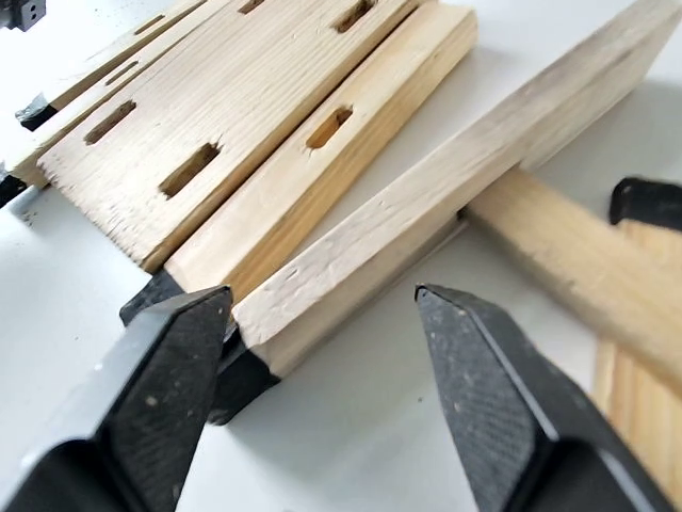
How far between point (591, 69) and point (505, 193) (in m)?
0.051

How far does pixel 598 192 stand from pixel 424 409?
0.107 meters

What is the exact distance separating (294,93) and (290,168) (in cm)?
4.8

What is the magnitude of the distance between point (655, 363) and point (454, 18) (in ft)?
0.569

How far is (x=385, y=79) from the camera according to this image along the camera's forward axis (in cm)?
15.2

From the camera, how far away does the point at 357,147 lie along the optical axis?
0.142 m

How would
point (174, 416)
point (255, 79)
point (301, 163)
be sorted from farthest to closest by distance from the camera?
point (255, 79) → point (301, 163) → point (174, 416)

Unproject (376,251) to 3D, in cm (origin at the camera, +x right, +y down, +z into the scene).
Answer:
(1.4, -0.7, 10.2)

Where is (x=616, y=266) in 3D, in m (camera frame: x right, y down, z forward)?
(0.089, -0.003, 0.101)

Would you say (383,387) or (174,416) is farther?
(383,387)

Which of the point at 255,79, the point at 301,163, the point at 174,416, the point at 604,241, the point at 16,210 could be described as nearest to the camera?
the point at 174,416

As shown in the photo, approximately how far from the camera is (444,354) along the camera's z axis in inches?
3.09

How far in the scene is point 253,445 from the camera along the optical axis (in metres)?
0.112

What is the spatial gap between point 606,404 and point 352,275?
0.080 meters

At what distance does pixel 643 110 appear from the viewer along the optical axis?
138 millimetres

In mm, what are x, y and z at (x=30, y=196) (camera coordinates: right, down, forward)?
(-210, -54, 224)

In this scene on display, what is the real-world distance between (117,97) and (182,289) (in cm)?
16.1

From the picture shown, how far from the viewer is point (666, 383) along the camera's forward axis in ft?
0.289

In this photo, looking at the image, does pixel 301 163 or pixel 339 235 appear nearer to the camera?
pixel 339 235

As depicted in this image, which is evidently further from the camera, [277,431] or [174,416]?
[277,431]

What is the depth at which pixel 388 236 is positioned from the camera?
10.3cm

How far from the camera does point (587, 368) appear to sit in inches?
3.91

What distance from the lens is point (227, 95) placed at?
6.79 inches
